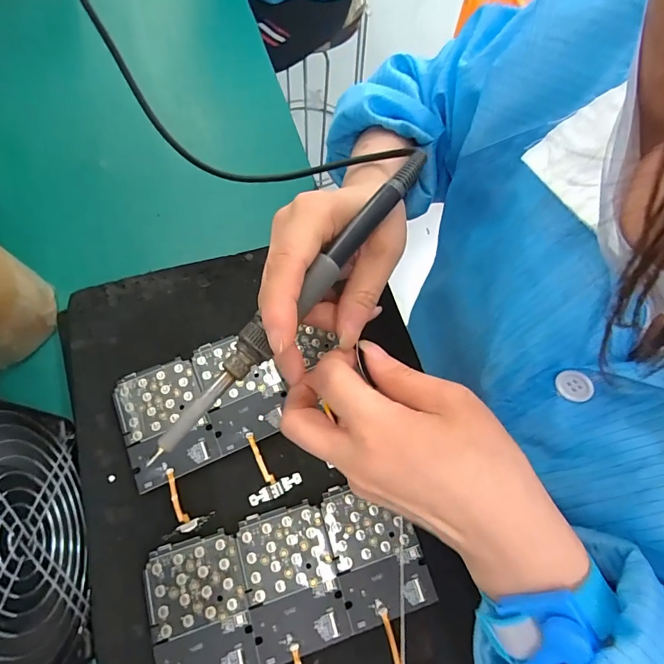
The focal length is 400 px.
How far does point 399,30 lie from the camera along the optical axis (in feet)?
5.466

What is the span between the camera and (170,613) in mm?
234

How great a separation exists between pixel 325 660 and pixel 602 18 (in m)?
0.389

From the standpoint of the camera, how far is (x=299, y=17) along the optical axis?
2.464ft

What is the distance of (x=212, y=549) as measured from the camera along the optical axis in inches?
9.75

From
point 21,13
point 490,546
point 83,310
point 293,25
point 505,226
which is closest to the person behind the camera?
point 490,546

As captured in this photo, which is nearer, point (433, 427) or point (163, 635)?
point (433, 427)

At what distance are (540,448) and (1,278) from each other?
14.60 inches

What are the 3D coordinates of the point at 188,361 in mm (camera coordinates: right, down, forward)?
(-105, 22, 288)

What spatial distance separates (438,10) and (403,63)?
1.803 metres

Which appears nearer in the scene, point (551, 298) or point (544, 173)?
point (544, 173)

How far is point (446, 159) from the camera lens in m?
0.331

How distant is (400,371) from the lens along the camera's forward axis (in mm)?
211

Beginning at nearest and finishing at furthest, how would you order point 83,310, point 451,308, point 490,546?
point 490,546 → point 83,310 → point 451,308

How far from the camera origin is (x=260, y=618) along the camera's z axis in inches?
9.30

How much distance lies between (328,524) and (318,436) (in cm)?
9.5

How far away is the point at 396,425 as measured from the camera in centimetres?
17.5

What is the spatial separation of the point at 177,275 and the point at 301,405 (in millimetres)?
175

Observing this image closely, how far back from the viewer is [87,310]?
11.80 inches

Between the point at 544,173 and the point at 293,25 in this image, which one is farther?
the point at 293,25

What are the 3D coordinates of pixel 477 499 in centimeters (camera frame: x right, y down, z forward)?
(6.2, 7.1, 16.9)

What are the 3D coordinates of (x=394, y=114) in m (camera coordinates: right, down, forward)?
(0.048, -0.166, 0.302)

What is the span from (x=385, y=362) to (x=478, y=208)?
0.154 meters
